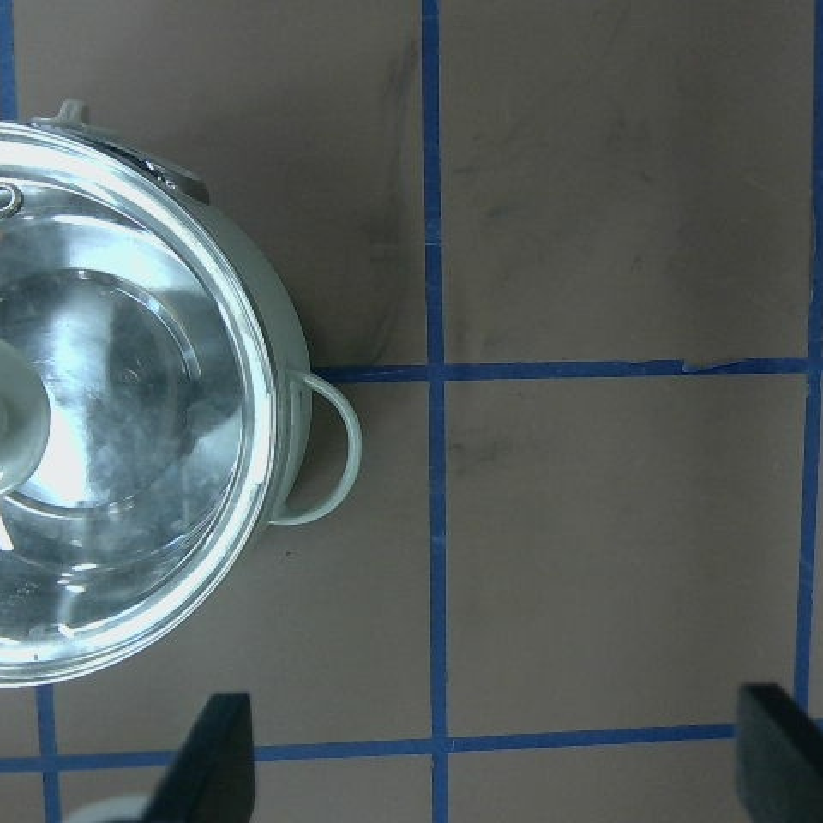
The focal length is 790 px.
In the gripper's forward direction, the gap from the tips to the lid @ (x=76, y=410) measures 24 centimetres.
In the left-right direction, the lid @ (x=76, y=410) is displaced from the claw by 19 centimetres to the left.
